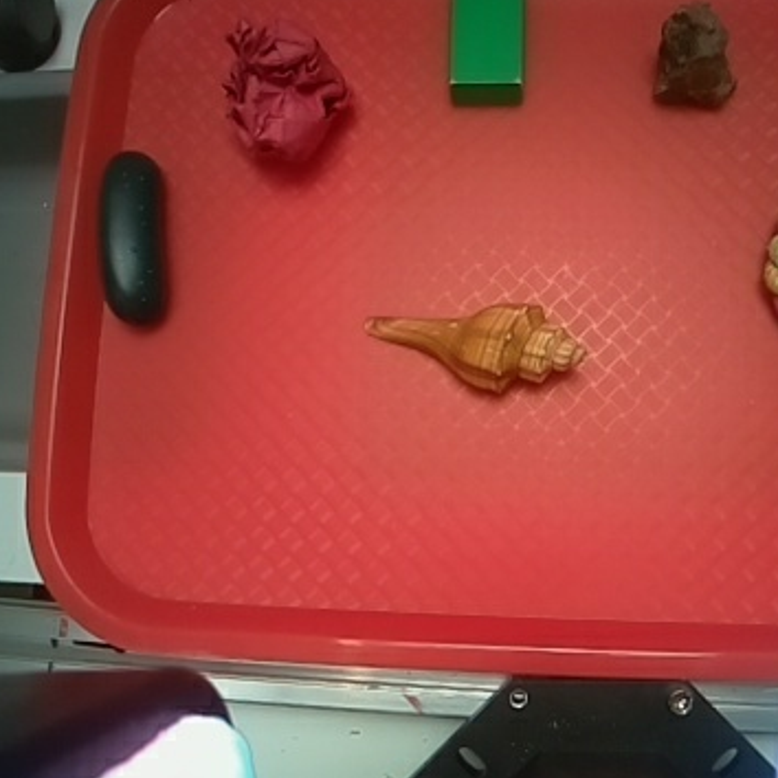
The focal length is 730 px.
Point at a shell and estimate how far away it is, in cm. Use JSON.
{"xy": [482, 343], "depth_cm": 26.9}
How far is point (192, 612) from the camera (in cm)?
28.4
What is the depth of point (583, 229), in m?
0.297
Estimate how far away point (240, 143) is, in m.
0.306
